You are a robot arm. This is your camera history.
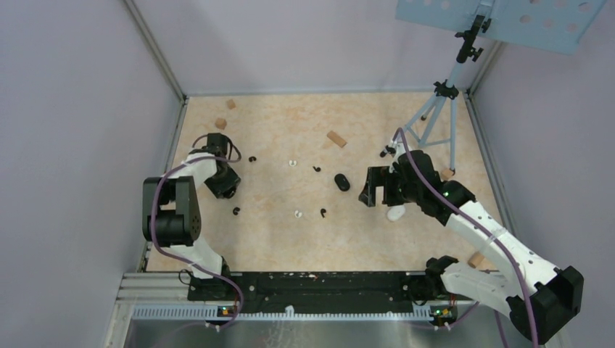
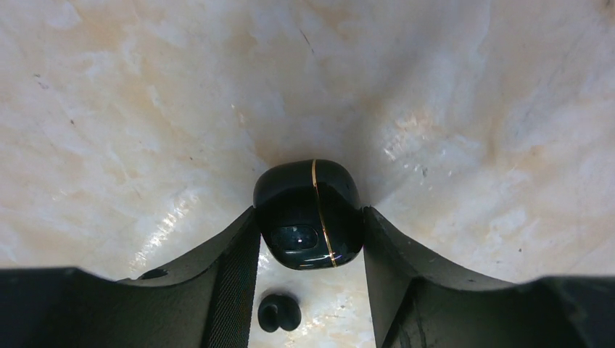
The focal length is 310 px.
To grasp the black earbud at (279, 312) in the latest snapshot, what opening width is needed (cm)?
2.5 cm or so.

